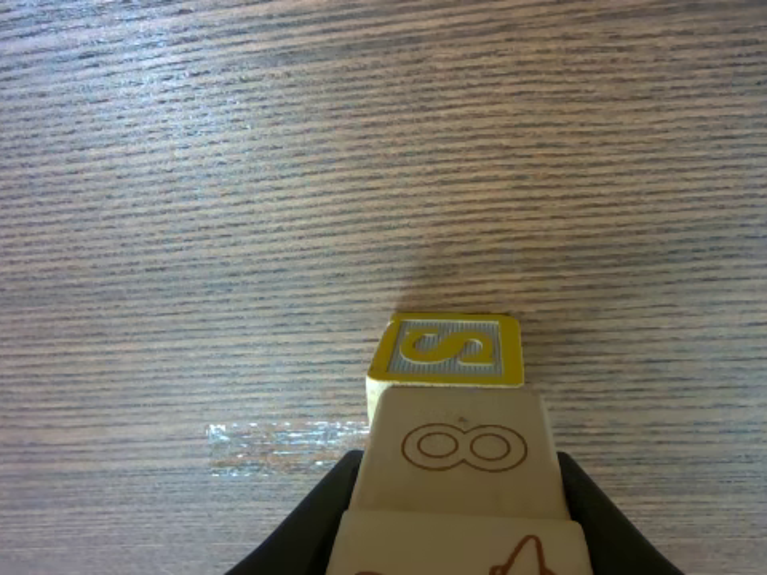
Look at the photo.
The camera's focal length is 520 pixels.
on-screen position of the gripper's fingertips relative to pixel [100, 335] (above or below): below
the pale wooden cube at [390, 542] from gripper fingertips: 31 millimeters
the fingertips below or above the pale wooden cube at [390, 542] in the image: above
